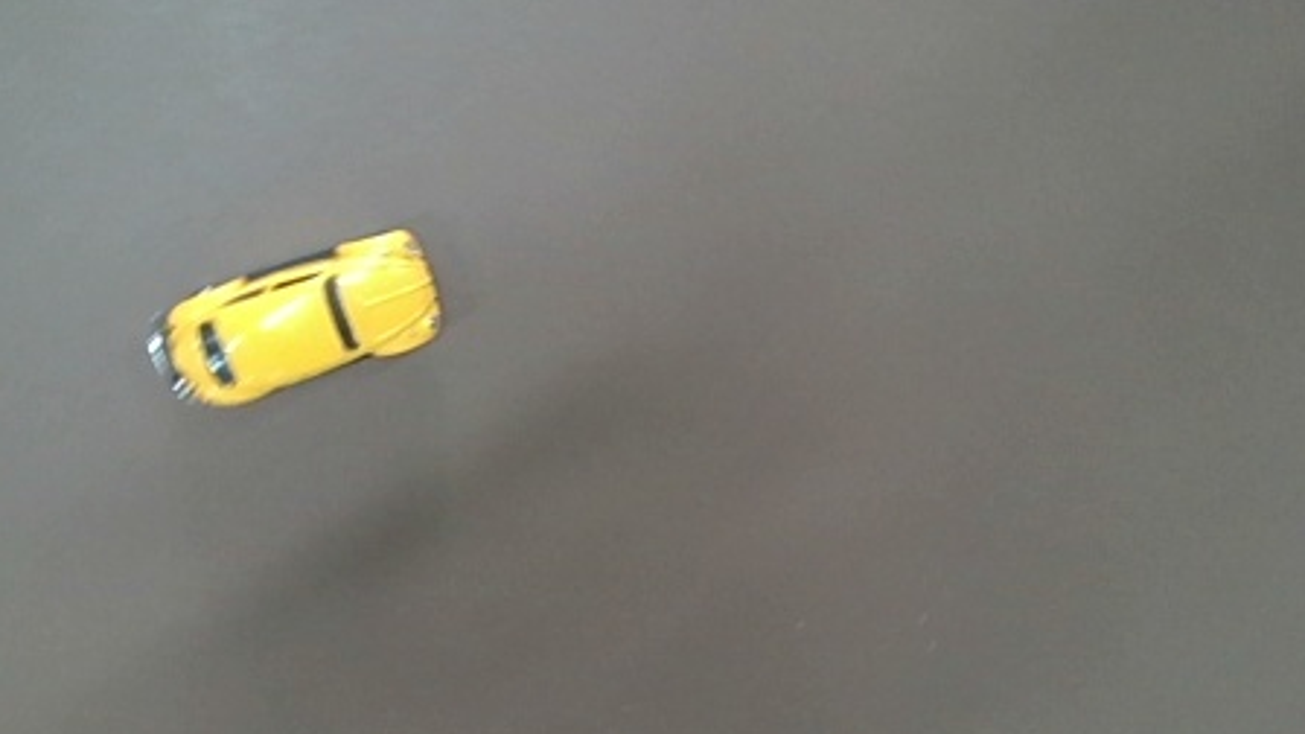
Compared to 7.8 centimetres, is the yellow beetle car @ 278,327 wider?
no
Before I go further, how long is the yellow beetle car @ 278,327, in centimetres? Digits only.
11.7
depth from camera for the yellow beetle car @ 278,327
In centimetres, please. Digits only.
43.1
